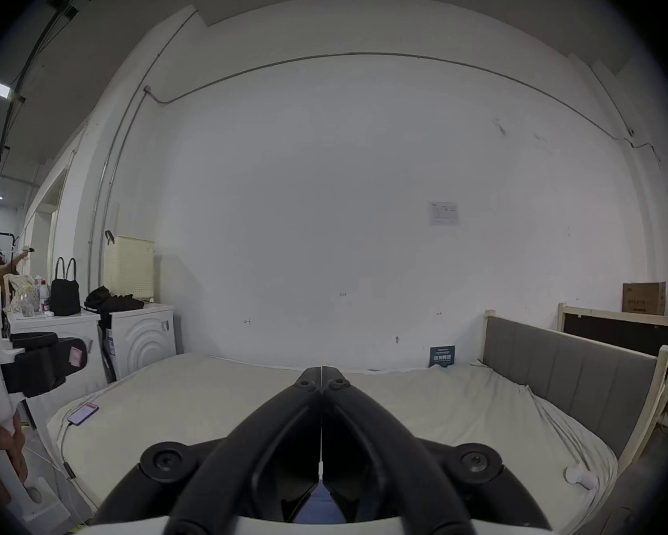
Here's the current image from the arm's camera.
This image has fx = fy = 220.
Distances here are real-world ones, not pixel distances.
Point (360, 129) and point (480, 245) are 3.8 ft apart.
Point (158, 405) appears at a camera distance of 2.0 ft.
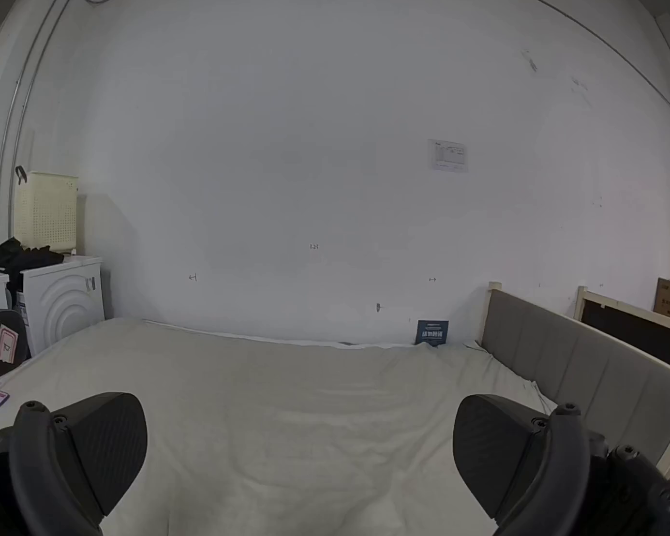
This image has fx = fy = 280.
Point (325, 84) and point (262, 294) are 3.8 ft apart.
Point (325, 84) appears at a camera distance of 4.0 ft.
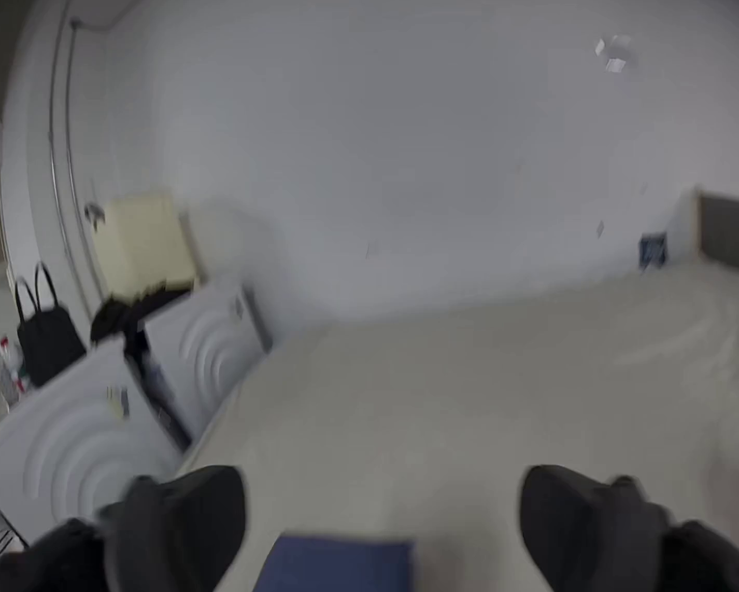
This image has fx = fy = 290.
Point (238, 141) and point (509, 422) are 4.8 ft apart.
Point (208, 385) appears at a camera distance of 3.2 ft.
